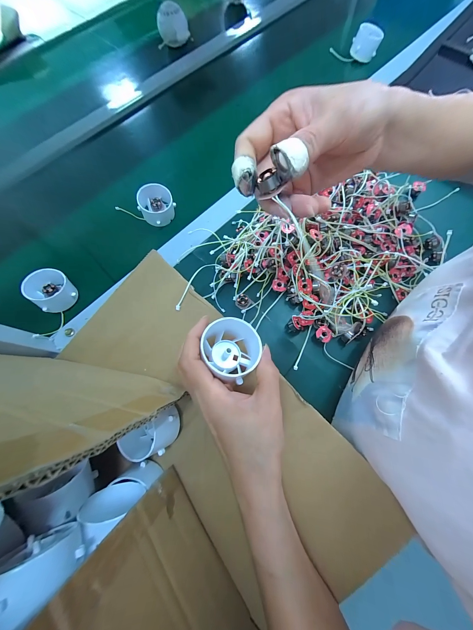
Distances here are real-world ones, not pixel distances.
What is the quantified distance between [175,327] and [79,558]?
0.18m

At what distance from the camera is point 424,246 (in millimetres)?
338

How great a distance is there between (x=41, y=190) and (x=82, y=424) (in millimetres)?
479

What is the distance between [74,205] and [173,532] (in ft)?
1.57

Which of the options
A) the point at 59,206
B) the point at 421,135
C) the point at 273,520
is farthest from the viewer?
the point at 59,206

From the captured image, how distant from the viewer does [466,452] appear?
0.387 feet

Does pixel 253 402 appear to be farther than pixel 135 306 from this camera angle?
No

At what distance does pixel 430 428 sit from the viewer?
0.453ft

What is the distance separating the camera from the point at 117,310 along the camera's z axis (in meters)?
0.27

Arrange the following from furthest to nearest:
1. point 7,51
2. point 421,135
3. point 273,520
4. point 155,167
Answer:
point 7,51
point 155,167
point 421,135
point 273,520

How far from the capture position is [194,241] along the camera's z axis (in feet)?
1.14

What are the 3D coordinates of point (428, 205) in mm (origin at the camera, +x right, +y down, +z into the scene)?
(310, -176, 366)

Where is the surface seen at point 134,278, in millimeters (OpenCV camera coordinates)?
(-120, -43, 269)

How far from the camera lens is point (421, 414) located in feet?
0.48

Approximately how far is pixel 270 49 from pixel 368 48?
0.24m

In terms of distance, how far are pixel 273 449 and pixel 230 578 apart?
0.16 metres

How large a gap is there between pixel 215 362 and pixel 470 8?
943 millimetres

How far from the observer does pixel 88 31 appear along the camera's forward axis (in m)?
0.56

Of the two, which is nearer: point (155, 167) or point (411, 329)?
point (411, 329)

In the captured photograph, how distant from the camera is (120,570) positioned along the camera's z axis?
130mm

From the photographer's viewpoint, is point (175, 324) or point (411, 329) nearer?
point (411, 329)

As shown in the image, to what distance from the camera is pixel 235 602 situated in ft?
0.66

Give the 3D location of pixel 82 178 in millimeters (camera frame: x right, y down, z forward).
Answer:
(-282, -251, 423)
